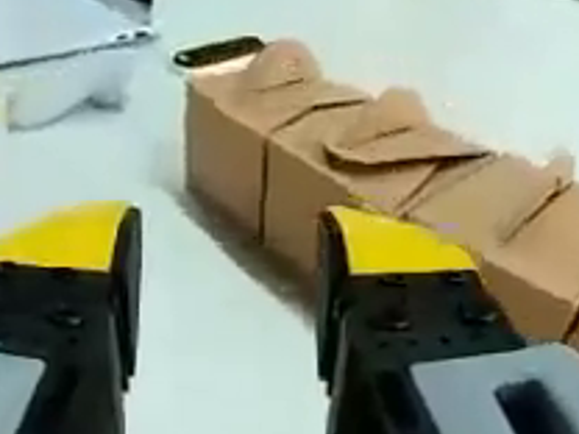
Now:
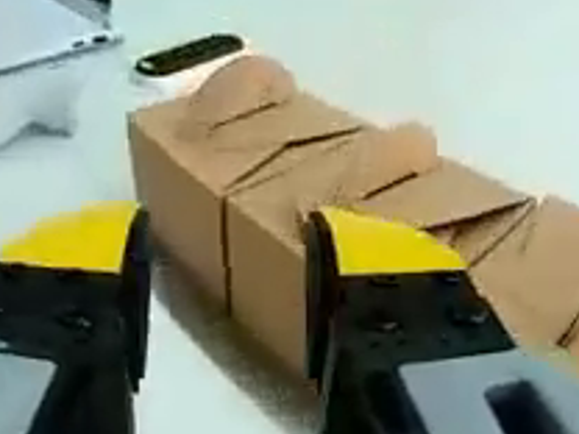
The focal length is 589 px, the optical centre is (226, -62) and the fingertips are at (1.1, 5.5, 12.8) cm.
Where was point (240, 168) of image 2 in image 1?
[279, 120]
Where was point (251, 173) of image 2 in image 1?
[287, 124]
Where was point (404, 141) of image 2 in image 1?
[396, 102]
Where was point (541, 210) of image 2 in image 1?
[498, 159]
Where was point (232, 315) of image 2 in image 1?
[263, 242]
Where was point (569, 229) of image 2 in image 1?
[518, 170]
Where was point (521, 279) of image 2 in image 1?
[472, 197]
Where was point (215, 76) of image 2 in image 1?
[260, 53]
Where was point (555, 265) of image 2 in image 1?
[501, 191]
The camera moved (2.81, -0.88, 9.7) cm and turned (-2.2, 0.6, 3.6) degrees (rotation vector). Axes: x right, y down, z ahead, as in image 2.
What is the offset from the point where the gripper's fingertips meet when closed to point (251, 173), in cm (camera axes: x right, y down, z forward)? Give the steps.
Match in image 1: (287, 124)
Lens distortion: significant, but it mostly cancels in the depth
Without the rotation = (287, 124) rotated by (2.2, -0.6, -3.6) degrees = (291, 95)
Parallax in y = 95 - 173 = -78 px
Pixels from centre = 95 - (-62) = 157 px
Depth = (focal length · move down - pixels from centre · move ahead) / parallax = (589 · (-0.88) - 157 · 9.7) / (-78) = (-518.32 - 1522.9) / (-78) = -2041.22 / (-78) = 26.2 cm
Right of the camera ≈ 1.2 cm
Down from the camera ≈ 11.1 cm
Offset = (right, down, depth) - fingertips = (1.2, 11.1, 26.2) - (1.1, 5.5, 12.8) = (0.1, 5.6, 13.4) cm
Between the fingers? no
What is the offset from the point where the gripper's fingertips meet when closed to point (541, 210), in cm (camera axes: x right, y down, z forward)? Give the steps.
Match in image 1: (498, 159)
Lens distortion: too large to triangulate
Depth ≈ 19.5 cm
Right of the camera ≈ 12.8 cm
Down from the camera ≈ 11.0 cm
Offset = (right, down, depth) - fingertips = (12.8, 11.0, 19.5) - (1.1, 5.5, 12.8) = (11.7, 5.5, 6.7) cm
Between the fingers? no
